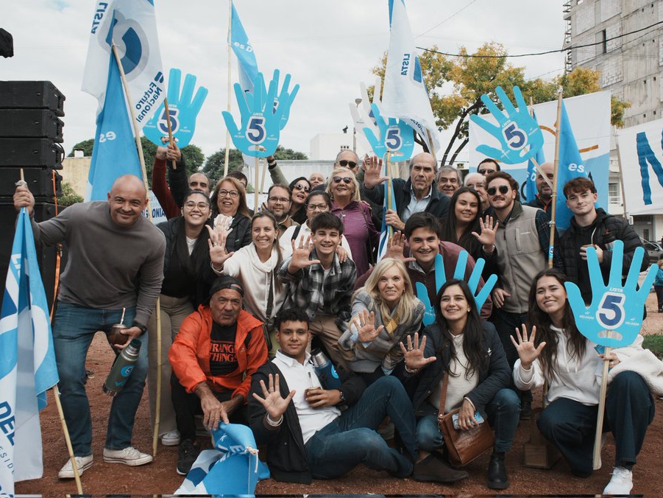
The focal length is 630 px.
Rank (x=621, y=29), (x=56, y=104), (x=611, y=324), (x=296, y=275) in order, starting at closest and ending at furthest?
(x=611, y=324)
(x=296, y=275)
(x=56, y=104)
(x=621, y=29)

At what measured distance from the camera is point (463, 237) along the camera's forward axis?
482cm

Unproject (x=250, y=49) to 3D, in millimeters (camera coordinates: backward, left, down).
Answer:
(-6898, 879, -2172)

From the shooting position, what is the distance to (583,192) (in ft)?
14.4

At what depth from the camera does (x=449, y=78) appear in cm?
2008

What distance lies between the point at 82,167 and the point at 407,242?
1416 inches

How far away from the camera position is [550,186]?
510 cm

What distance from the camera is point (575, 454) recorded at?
3.73 metres

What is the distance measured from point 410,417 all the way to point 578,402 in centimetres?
102

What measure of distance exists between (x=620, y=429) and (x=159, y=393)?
9.93 ft

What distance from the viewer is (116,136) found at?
4.63 m

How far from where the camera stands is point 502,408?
375cm

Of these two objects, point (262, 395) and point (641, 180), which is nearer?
point (262, 395)

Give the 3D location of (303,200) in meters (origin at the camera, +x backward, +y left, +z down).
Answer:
(-5.77, 0.25, -0.45)

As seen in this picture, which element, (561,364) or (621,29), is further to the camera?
(621,29)

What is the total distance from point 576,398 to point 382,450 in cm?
123

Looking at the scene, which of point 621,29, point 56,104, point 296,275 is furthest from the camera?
point 621,29

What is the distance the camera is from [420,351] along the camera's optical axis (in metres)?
3.78

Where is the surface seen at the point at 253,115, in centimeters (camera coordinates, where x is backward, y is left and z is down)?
(-595, 73, -126)

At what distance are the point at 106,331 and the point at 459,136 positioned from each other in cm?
1849

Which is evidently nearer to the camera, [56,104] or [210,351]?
[210,351]

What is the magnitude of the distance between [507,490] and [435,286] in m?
1.40

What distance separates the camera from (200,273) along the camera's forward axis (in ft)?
14.7
